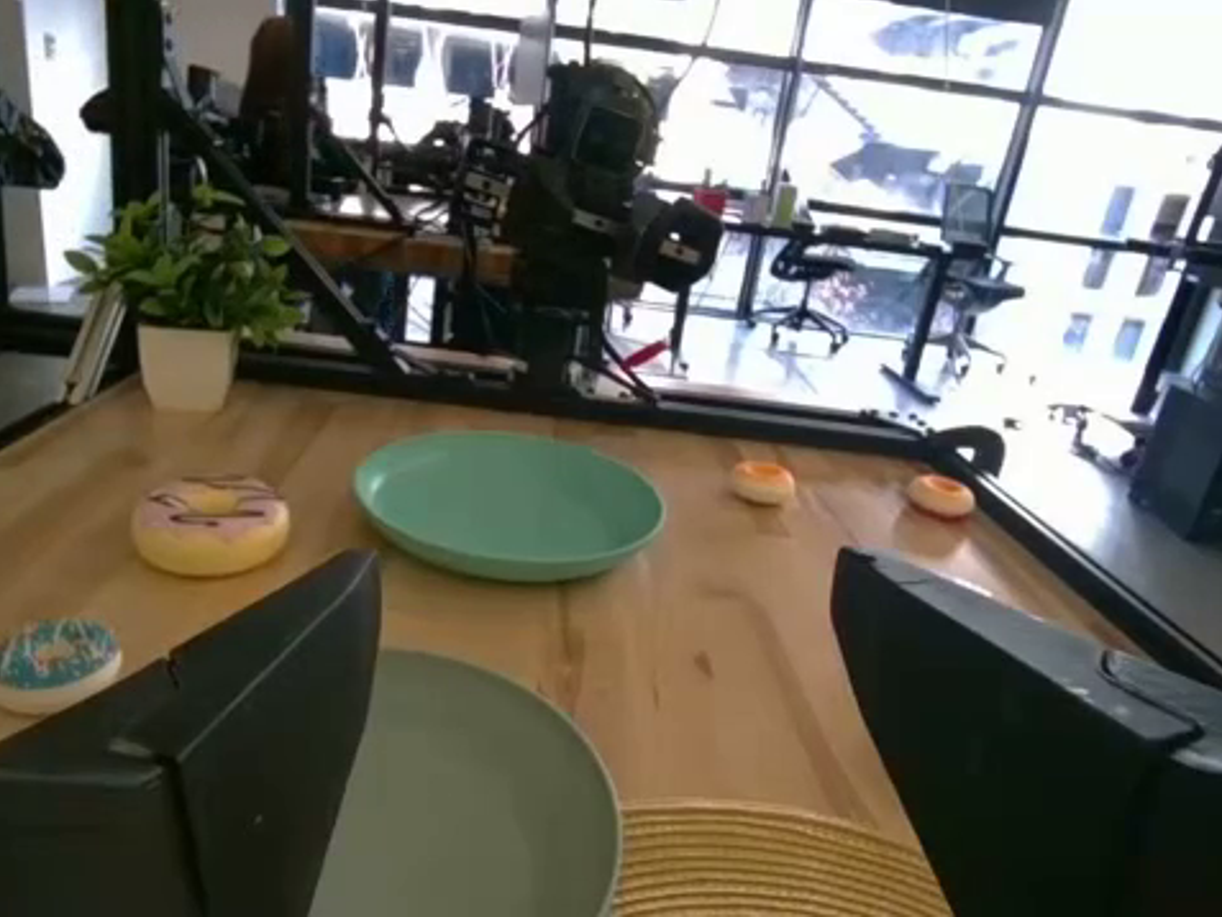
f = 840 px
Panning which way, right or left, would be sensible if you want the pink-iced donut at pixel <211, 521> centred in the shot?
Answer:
left
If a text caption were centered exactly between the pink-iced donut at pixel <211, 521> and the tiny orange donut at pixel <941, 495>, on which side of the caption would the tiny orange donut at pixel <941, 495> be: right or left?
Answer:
right
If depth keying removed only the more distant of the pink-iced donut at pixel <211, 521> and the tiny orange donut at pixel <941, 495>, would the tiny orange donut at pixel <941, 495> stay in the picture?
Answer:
no
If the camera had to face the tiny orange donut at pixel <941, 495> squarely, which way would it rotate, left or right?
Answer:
right
